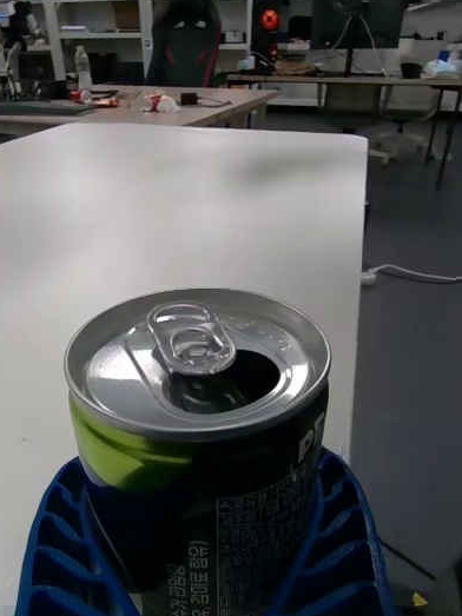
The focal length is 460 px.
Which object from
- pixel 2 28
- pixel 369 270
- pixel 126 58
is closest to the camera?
pixel 369 270

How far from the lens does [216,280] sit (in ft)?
1.130

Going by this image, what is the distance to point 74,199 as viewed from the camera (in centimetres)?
51.3

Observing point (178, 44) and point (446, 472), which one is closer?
point (446, 472)

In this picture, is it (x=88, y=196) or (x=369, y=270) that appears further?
(x=369, y=270)

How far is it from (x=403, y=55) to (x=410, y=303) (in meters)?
2.679

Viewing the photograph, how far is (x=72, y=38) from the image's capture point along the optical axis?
6.426 meters

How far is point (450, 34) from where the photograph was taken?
4.806 meters

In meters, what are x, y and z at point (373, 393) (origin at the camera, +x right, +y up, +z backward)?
(0.435, -0.264, -1.444)

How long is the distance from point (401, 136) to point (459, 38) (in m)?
1.592

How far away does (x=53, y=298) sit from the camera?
0.322 meters

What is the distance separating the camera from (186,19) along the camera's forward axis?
2.820 m

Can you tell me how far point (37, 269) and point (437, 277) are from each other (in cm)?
202.4

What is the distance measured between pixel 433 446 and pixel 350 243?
104.4 centimetres

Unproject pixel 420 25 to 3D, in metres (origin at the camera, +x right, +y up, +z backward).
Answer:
(1.940, 2.908, -4.810)

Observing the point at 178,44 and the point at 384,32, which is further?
the point at 384,32

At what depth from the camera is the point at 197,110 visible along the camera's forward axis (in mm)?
1718

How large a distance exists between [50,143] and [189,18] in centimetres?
252.2

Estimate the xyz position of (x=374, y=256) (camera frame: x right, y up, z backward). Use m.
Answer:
(0.721, 0.263, -2.375)

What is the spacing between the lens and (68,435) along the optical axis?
0.212 metres

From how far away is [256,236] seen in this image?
0.416 m

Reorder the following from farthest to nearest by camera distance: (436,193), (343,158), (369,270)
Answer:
(436,193) → (369,270) → (343,158)

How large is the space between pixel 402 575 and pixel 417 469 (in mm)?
307
